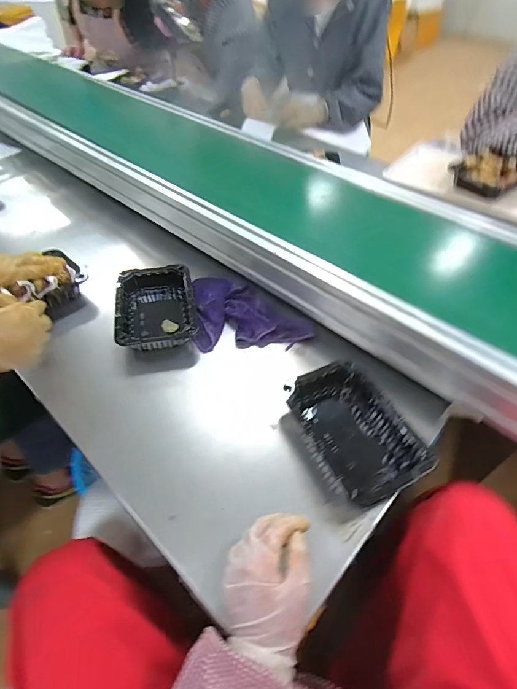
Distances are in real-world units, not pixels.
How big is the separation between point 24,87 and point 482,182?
145.3cm

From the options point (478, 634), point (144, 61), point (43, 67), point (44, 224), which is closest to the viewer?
point (478, 634)

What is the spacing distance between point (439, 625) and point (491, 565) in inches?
3.15

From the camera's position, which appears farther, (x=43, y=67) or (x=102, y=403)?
(x=43, y=67)

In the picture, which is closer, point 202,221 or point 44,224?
point 202,221

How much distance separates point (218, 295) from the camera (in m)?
0.655

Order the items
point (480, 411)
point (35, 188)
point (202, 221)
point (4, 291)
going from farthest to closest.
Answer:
point (35, 188) > point (202, 221) > point (4, 291) > point (480, 411)

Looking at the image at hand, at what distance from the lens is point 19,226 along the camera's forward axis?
861 millimetres

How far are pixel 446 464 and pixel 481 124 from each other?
88.0cm

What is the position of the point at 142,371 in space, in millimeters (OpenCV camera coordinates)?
(-174, 41, 583)

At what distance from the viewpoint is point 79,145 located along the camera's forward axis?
0.813 m

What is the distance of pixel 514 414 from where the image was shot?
46.4cm

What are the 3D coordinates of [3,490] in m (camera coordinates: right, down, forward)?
(-0.572, 0.328, 0.867)

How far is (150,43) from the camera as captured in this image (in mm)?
1502

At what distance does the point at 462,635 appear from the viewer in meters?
0.374

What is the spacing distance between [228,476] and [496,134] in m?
1.019

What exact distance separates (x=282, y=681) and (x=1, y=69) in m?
1.707

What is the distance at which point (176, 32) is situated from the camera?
113.1cm

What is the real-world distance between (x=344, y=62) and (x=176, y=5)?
523 millimetres

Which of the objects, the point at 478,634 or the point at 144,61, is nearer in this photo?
the point at 478,634

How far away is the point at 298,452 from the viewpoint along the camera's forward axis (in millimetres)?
503

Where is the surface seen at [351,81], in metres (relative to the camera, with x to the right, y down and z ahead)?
(0.282, -0.797, 1.172)

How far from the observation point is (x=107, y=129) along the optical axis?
1.508 meters
